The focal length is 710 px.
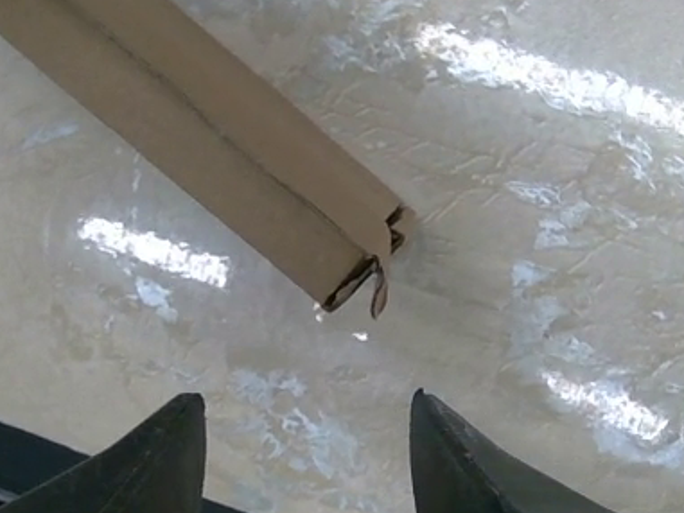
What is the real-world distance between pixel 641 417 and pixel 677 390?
15mm

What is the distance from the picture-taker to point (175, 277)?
0.854 feet

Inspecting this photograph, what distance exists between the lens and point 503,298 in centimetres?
24.6

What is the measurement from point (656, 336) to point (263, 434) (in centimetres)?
14.4

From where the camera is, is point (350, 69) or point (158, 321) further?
point (158, 321)

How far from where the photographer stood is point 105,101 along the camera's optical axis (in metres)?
0.169

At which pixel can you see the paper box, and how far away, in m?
[157,119], 0.167 m

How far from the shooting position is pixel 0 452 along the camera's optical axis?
10.98 inches

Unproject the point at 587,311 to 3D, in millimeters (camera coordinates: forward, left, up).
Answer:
(243, -84, -19)

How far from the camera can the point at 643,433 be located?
246mm

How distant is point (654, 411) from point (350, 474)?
0.110m

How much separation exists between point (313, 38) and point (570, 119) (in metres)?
0.088

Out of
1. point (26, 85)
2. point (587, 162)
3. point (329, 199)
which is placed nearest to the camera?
point (329, 199)

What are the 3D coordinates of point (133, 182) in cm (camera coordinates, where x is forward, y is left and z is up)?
(25.7, 7.6, 2.7)

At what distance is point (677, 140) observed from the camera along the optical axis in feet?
0.765

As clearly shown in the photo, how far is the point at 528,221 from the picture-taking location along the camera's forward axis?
242 mm

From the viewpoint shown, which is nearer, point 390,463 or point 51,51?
point 51,51

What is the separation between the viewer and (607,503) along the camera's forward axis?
251 mm
